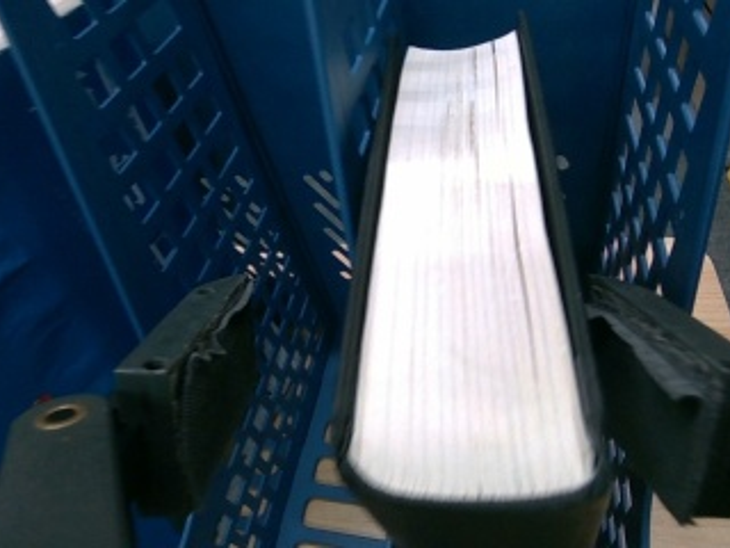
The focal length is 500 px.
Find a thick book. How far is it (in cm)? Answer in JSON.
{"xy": [468, 421], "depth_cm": 7.4}
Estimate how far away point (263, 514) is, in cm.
25.6
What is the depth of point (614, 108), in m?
0.193
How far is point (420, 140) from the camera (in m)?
0.123
